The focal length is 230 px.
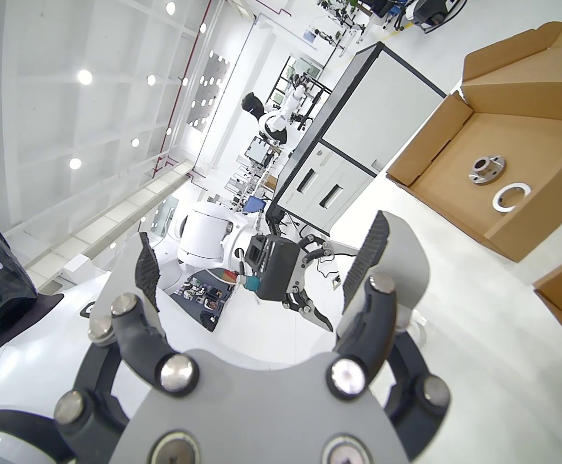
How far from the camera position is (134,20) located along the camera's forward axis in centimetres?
334.5

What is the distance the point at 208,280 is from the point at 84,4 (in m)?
5.027

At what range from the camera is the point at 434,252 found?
41.4 cm

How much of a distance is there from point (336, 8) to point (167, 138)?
4.980m

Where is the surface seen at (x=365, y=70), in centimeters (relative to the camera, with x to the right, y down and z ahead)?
(29.7, -57.2, 77.7)

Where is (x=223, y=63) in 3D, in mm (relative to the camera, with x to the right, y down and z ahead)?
(-1481, -4263, 5363)

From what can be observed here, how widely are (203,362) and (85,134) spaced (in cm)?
536.4

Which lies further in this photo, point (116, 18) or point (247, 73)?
point (247, 73)

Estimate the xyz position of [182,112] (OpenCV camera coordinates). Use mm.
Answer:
(-2707, -3204, 5745)

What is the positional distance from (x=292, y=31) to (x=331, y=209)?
587.9 centimetres

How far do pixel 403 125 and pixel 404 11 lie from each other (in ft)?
10.960

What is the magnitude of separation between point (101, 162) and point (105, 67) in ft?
6.175

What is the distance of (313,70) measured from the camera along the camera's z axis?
16.800 feet

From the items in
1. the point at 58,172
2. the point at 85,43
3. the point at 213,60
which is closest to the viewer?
the point at 85,43

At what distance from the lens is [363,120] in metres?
0.863

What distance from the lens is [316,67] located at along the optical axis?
5.100 meters

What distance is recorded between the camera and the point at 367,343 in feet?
0.218

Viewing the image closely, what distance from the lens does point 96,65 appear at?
10.424ft

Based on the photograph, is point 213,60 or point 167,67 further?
point 213,60

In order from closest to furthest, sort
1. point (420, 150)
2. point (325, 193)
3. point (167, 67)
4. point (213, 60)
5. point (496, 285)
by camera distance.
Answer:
point (496, 285) < point (420, 150) < point (325, 193) < point (167, 67) < point (213, 60)

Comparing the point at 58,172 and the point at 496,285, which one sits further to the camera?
the point at 58,172

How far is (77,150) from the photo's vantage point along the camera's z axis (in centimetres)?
368.3

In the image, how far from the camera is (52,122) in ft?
9.844
